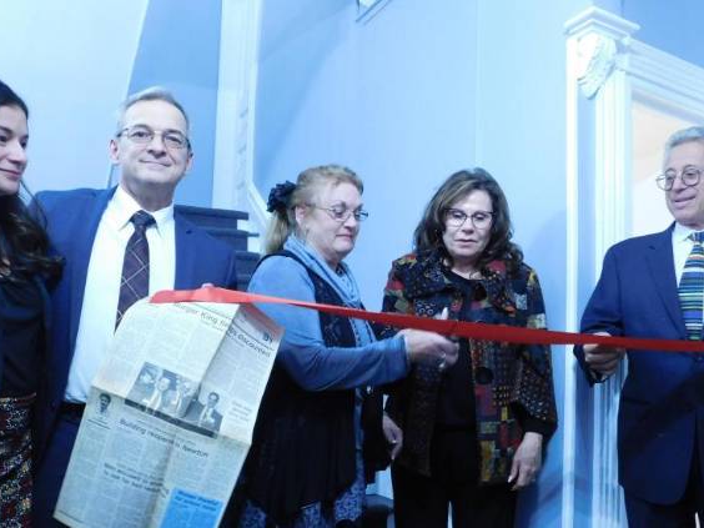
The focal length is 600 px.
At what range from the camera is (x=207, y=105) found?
4929 millimetres

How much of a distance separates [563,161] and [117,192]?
1.48 m

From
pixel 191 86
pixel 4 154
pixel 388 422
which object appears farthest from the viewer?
pixel 191 86

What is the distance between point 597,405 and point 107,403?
158 cm

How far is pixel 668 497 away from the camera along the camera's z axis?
1598mm

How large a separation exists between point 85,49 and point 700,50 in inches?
158

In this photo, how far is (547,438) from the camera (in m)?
1.89

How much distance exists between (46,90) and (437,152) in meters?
3.12

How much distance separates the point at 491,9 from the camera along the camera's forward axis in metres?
2.55

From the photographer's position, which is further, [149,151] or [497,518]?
[497,518]

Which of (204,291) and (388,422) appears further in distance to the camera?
(388,422)

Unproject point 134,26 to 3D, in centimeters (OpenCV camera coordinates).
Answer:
(-170, -185, 471)

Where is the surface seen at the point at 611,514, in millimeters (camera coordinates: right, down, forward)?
(845, 819, 1982)

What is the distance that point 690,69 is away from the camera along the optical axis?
7.83 ft

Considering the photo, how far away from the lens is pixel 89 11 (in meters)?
4.46

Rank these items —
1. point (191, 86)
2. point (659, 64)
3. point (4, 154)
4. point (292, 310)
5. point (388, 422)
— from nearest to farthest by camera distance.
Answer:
point (4, 154), point (292, 310), point (388, 422), point (659, 64), point (191, 86)

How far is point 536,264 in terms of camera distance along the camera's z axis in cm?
225

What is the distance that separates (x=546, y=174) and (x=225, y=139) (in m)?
3.28

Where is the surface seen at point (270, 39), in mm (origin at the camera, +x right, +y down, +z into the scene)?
(-614, -1683, 4525)

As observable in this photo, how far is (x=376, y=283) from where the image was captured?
3.25 meters

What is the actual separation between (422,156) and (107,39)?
2.97 metres

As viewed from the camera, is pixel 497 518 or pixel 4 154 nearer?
pixel 4 154

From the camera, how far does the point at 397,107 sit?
3.18m
